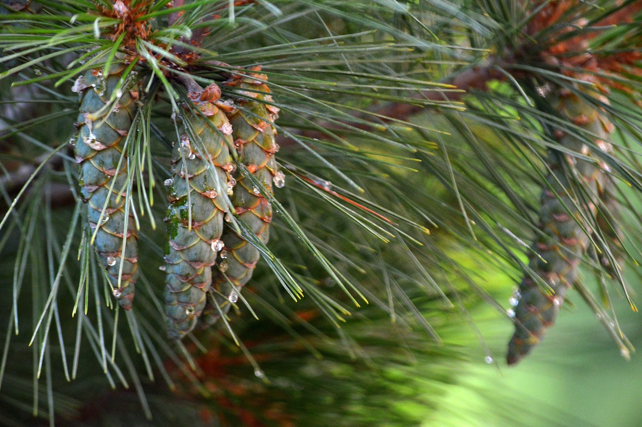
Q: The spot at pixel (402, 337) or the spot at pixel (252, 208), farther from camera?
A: The spot at pixel (402, 337) is the more distant one.
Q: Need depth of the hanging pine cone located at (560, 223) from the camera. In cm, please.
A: The depth is 33.7 centimetres.
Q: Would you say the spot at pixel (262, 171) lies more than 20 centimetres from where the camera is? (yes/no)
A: Yes
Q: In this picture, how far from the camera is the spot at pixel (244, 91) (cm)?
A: Somewhere near 29.6 centimetres.
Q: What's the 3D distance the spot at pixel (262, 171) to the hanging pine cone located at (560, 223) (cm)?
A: Just about 13.1 centimetres.
